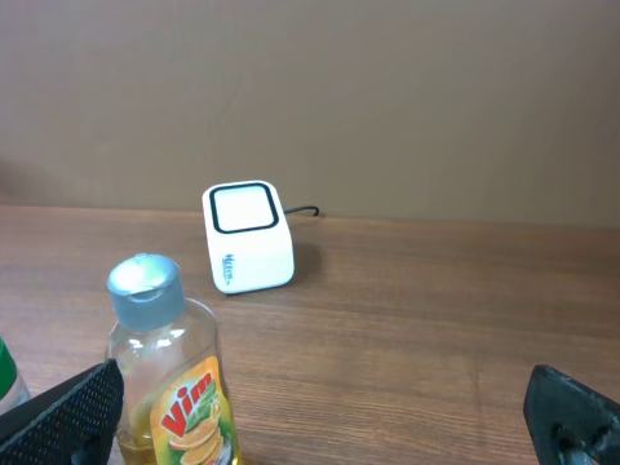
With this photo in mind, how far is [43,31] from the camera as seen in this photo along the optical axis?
0.600 meters

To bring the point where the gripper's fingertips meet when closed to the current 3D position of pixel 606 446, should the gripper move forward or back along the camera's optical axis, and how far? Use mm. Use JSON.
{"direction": "back", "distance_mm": 28}

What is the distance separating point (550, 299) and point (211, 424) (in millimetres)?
371

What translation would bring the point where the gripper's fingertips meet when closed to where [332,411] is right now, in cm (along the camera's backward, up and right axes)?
(-22.2, -10.1, 1.4)

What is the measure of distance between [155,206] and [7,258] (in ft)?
0.702

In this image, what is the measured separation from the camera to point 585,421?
0.072 metres

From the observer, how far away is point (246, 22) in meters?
0.543

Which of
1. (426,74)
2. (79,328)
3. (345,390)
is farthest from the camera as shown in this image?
(426,74)

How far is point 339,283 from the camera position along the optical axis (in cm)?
47.5

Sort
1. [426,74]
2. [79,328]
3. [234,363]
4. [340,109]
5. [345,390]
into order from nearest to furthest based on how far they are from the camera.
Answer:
[345,390] < [234,363] < [79,328] < [426,74] < [340,109]

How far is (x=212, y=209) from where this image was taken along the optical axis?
1.579 feet

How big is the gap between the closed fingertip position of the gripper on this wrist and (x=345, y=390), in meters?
0.257

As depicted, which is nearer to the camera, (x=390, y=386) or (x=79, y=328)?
(x=390, y=386)

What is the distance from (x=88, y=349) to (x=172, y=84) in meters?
0.380

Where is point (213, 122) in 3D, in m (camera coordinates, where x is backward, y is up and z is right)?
(-0.612, 0.160, -0.139)

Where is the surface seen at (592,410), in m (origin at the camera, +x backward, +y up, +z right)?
(-0.071, -0.031, 0.049)

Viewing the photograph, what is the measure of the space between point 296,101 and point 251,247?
0.239m

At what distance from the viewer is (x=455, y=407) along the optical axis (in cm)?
31.5

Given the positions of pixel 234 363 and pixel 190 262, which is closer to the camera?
pixel 234 363

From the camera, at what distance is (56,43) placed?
604mm

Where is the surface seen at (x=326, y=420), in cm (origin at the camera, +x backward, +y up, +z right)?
(-30.9, -13.9, 1.2)

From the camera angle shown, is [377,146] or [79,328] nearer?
[79,328]

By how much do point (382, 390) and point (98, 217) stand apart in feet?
1.782

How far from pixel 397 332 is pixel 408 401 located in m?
0.082

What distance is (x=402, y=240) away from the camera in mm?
561

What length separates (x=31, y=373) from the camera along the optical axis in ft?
1.201

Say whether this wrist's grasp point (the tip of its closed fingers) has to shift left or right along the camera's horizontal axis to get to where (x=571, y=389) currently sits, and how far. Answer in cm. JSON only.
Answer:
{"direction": "right", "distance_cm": 4.7}
